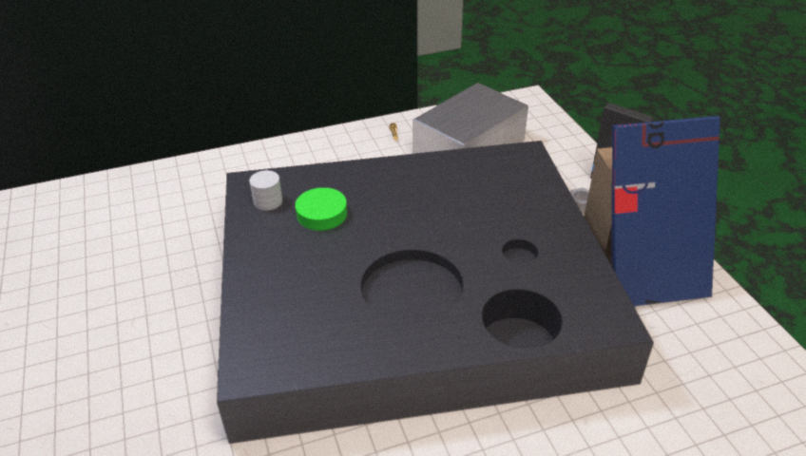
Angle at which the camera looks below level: 40°
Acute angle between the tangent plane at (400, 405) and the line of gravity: 0°
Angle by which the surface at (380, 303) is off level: 0°
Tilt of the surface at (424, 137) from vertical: 0°
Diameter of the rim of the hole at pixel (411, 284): 5.4 cm
